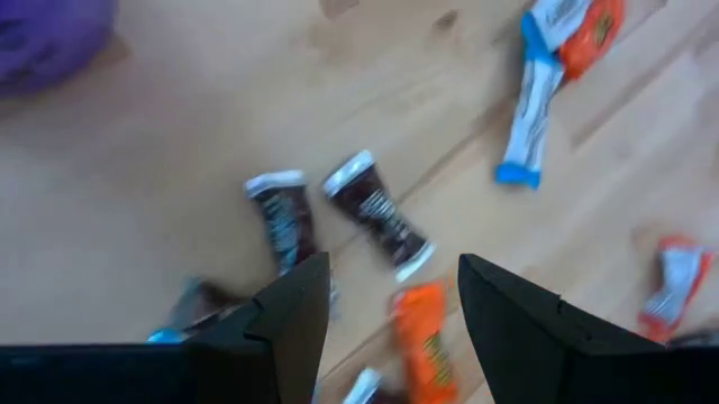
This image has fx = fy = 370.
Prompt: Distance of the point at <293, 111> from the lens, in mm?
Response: 199 millimetres

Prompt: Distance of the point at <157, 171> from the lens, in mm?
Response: 178 millimetres

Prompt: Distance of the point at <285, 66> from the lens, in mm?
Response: 196 millimetres

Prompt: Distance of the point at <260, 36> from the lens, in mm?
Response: 190 millimetres

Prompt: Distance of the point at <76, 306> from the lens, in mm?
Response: 170 millimetres

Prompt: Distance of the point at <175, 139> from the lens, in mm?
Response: 180 millimetres

